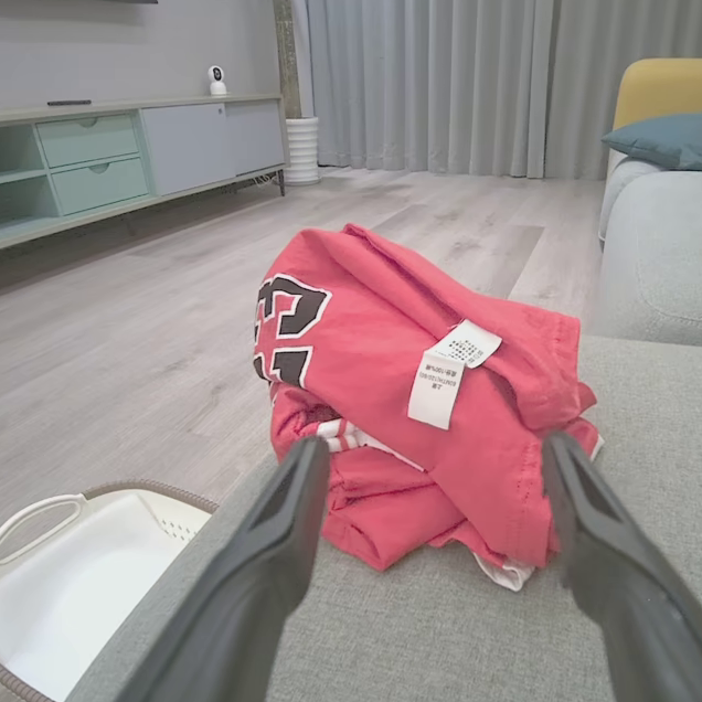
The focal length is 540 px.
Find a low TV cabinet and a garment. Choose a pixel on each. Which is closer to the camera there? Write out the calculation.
Low TV cabinet: pixel (24, 183), depth ~ 172.8 cm
Garment: pixel (432, 402), depth ~ 26.0 cm
Depths: 26.0 < 172.8
Answer: garment
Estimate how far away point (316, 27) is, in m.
3.543
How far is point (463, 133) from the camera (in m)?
3.607
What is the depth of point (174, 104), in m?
2.120
